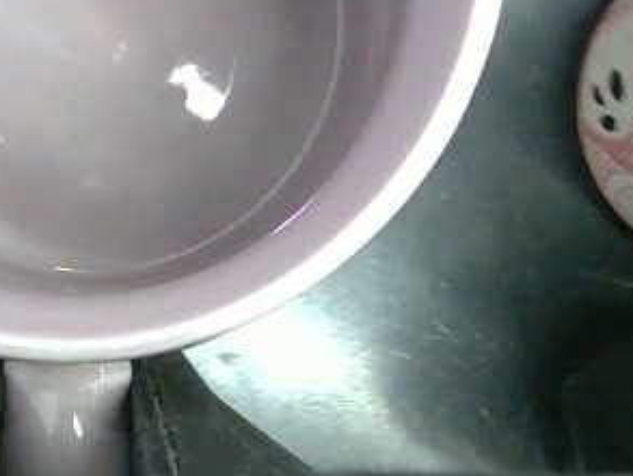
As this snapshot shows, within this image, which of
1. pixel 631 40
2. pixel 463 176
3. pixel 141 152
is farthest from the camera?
pixel 463 176

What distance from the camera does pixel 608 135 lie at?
0.260m

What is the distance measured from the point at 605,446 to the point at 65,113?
17.0cm

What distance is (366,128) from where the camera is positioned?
0.351ft

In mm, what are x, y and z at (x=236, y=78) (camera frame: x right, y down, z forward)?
(-11, -21, 125)

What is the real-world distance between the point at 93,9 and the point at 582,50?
18.6 cm

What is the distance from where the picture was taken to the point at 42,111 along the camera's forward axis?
0.120 metres

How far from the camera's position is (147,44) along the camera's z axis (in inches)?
4.84

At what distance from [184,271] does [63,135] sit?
0.030m

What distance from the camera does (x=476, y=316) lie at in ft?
0.895

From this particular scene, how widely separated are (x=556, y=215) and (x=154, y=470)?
0.204 meters

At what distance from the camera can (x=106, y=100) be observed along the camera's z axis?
12.2 cm

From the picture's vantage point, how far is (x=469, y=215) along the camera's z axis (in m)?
0.271

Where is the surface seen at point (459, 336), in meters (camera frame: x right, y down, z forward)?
(0.037, 0.027, 0.272)

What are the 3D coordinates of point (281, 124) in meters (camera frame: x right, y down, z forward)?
(-0.005, -0.015, 0.123)

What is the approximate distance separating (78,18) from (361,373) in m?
0.163

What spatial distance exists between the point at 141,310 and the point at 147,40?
43 mm

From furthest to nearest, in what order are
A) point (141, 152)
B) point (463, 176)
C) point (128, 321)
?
point (463, 176) > point (141, 152) > point (128, 321)

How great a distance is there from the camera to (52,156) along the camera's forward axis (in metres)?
0.121

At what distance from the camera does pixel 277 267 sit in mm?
98

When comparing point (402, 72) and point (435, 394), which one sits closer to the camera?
point (402, 72)

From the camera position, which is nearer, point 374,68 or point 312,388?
point 374,68

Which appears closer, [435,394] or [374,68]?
[374,68]
